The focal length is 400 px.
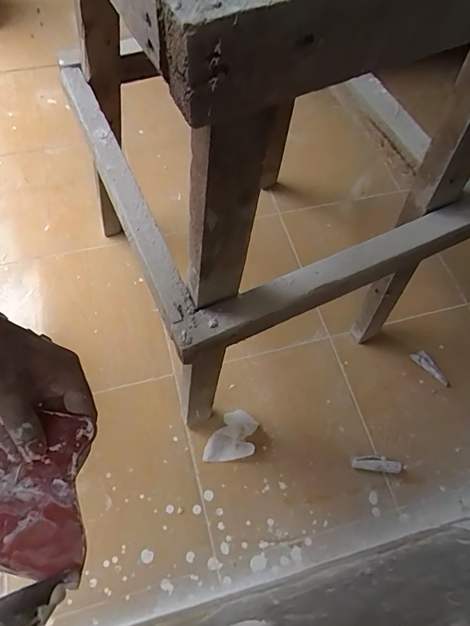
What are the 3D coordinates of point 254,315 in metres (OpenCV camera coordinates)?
(0.023, 0.003, 0.493)

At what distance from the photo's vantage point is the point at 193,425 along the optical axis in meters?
0.892

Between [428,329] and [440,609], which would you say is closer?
[440,609]

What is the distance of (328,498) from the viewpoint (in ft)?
2.836

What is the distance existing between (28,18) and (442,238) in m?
1.591

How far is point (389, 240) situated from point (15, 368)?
1.552 feet

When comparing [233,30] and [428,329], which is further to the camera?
[428,329]

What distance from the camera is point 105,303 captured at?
3.310 ft

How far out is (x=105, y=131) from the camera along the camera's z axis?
587mm

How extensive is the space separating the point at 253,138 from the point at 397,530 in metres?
0.861

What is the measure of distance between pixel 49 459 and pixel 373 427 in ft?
2.630

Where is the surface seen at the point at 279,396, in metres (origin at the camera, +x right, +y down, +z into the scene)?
(0.104, 0.197, 0.943)

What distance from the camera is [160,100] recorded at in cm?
116.8

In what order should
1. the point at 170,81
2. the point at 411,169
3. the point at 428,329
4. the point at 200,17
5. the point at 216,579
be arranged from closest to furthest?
the point at 200,17
the point at 170,81
the point at 411,169
the point at 216,579
the point at 428,329

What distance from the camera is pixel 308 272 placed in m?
0.525

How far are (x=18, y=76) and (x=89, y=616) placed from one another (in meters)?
1.524

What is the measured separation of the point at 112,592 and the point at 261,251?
94.2 cm

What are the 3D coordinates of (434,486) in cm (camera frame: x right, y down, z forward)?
(43.0, 37.4, 88.6)

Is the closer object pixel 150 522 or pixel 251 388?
pixel 150 522

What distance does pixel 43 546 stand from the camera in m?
0.264

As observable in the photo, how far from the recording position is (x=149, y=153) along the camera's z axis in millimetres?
1214

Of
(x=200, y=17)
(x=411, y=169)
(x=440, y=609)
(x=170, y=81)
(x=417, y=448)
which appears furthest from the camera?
(x=417, y=448)

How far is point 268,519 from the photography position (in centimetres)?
83.1
